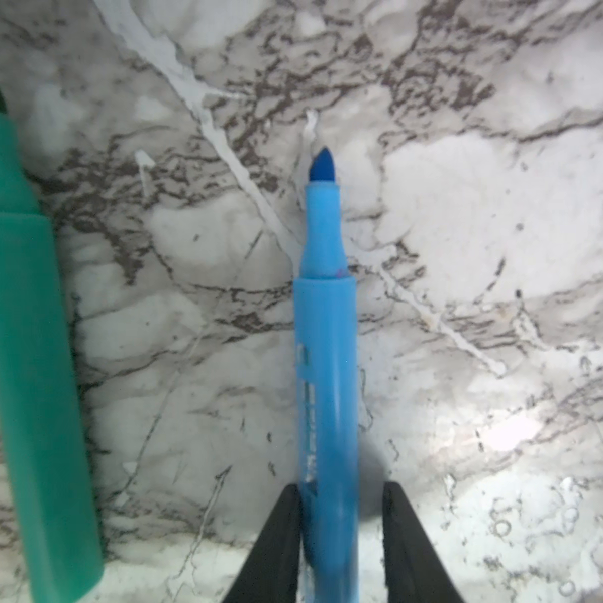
In the wrist camera's image, what's the vertical gap between the blue pen near x=326, y=364 and the gripper's pointing direction? Give it in cm. Roughly is fine. up 4 cm
Align with the uncapped green pen near x=21, y=340: left or right? left
Give the up/down error between the gripper's forward axis and the uncapped green pen near x=21, y=340, measured in the wrist camera view. Give it in cm. Roughly is fine. up 5 cm
